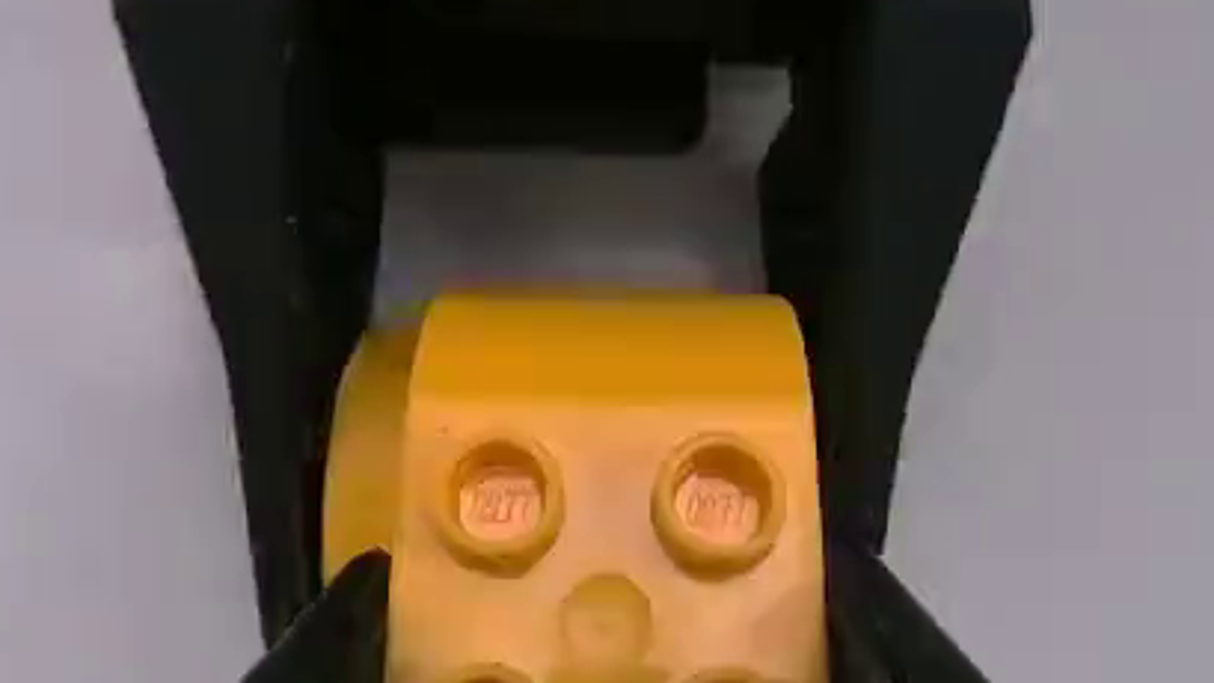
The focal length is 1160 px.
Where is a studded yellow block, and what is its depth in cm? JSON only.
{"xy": [583, 473], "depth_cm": 8.8}
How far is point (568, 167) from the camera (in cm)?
19.6
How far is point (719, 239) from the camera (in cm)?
18.9
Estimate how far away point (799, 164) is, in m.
0.16
